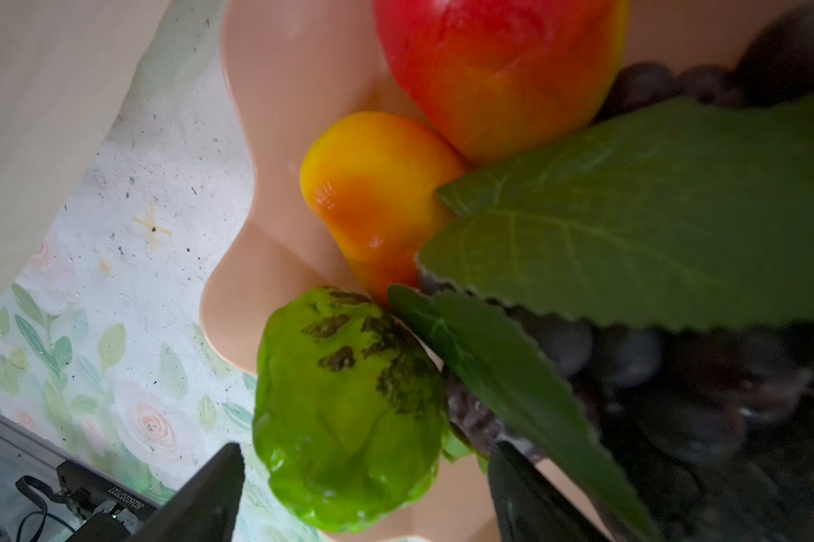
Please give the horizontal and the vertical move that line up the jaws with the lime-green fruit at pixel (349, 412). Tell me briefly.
Shift it 0.3 cm left and 2.5 cm up.
